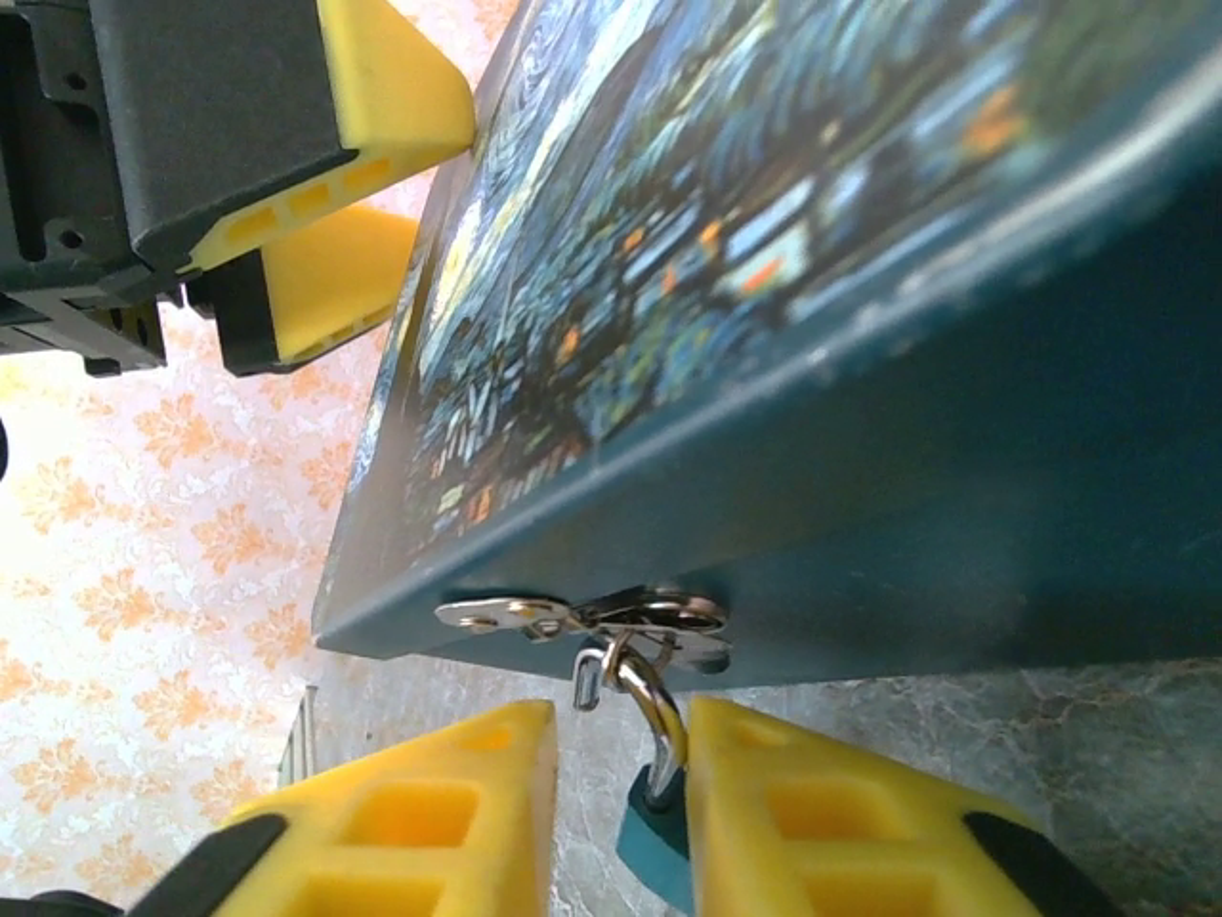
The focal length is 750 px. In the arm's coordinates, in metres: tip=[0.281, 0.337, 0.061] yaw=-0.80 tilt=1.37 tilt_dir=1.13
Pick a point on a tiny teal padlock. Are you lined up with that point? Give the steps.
Tiny teal padlock: pixel (659, 849)
Where the gripper would land, going straight down: (621, 733)
Offset right in the image ≈ -0.008 m (as if seen from straight overhead; perspective puts the point's pixel right of the landing spot)
Offset up in the image ≈ -0.011 m
Image right, in the arm's axes = (cos(yaw), sin(yaw)) = (cos(-0.80), sin(-0.80)) = (0.697, -0.717)
Image up, in the arm's axes = (-sin(yaw), cos(yaw)) = (0.717, 0.697)
Move = offset right × image right + offset up × image up = -0.008 × (0.697, -0.717) + (-0.011) × (0.717, 0.697) = (-0.013, -0.002) m
Target = tip + move = (0.281, 0.337) + (-0.013, -0.002) = (0.268, 0.335) m
Distance to move = √((-0.013)² + (-0.002)²) = 0.013 m
Lined up (within 0.02 m)? 0.013 < 0.02, so yes
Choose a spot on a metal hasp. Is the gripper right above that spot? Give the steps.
Metal hasp: pixel (575, 616)
Where the gripper would land, going straight down: (621, 733)
Offset right in the image ≈ 0.015 m (as if seen from straight overhead; perspective puts the point's pixel left of the landing spot)
Offset up in the image ≈ 0.005 m
Image right, in the arm's axes = (cos(yaw), sin(yaw)) = (cos(-0.80), sin(-0.80)) = (0.697, -0.717)
Image up, in the arm's axes = (-sin(yaw), cos(yaw)) = (0.717, 0.697)
Move = offset right × image right + offset up × image up = 0.015 × (0.697, -0.717) + 0.005 × (0.717, 0.697) = (0.014, -0.007) m
Target = tip + move = (0.281, 0.337) + (0.014, -0.007) = (0.295, 0.330) m
Distance to move = √(0.014² + (-0.007)²) = 0.016 m
Lined up (within 0.02 m)? 0.016 < 0.02, so yes
